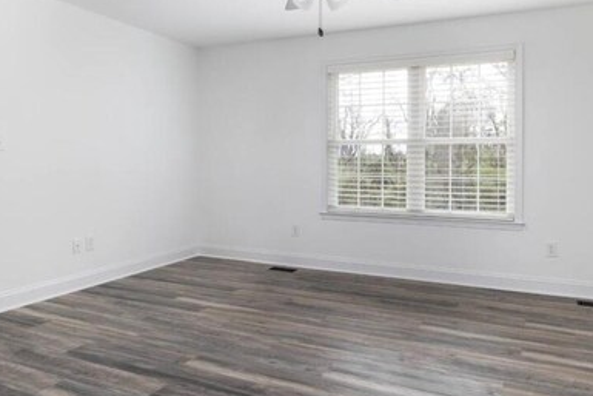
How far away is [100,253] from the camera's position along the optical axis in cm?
475

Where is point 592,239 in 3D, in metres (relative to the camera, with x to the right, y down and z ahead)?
(2.56, 0.35, 4.19)

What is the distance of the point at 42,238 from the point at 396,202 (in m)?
3.31

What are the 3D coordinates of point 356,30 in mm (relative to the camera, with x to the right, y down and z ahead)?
(630, -1759, 4967)

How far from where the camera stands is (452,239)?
15.4 ft

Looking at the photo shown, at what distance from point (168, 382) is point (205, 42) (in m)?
4.07

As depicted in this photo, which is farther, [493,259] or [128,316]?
[493,259]

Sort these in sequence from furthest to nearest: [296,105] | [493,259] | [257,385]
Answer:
[296,105] > [493,259] > [257,385]

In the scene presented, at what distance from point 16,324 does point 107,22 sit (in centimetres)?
284

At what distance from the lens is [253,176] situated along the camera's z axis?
565 centimetres

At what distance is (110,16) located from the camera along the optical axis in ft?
15.1

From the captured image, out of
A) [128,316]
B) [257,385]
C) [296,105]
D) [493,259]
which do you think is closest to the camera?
[257,385]

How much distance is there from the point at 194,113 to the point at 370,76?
2220 mm

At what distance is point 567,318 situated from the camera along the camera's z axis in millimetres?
3696

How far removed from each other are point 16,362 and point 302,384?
168 centimetres

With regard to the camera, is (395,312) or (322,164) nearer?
(395,312)

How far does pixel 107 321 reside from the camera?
11.9ft

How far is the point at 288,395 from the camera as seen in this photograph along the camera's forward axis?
8.23ft

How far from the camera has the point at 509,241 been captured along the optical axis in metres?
4.46

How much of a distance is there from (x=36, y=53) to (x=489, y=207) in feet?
13.9

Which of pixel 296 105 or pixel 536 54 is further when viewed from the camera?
pixel 296 105

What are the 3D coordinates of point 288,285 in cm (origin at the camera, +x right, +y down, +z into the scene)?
(-7, 82, 464)

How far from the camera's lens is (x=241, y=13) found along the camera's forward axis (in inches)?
174
